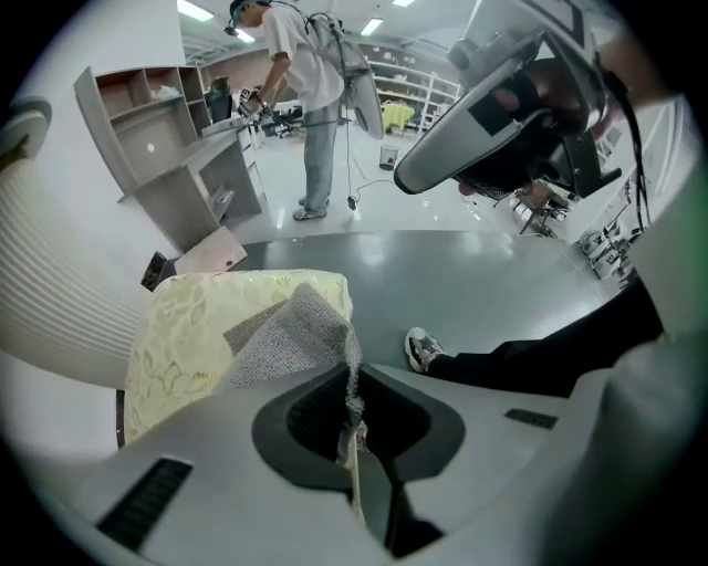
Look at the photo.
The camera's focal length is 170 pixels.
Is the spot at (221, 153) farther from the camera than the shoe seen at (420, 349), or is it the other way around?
the spot at (221, 153)
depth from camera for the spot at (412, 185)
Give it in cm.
roughly 9.2 cm
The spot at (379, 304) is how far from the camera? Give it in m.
roughly 0.593 m
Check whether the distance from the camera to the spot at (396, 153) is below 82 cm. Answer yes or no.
no
